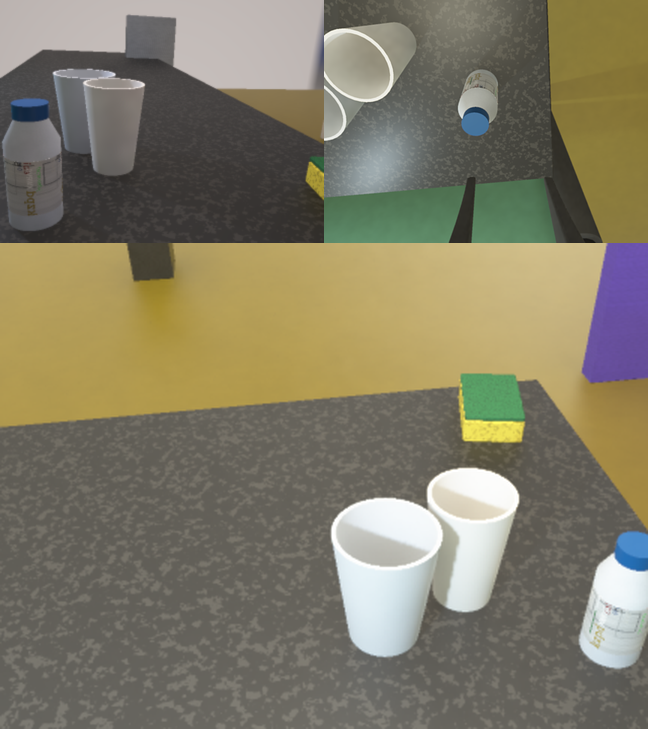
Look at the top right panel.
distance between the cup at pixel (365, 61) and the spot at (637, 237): 2.19 m
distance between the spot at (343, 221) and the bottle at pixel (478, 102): 0.79 m
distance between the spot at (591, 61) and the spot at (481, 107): 0.99 m
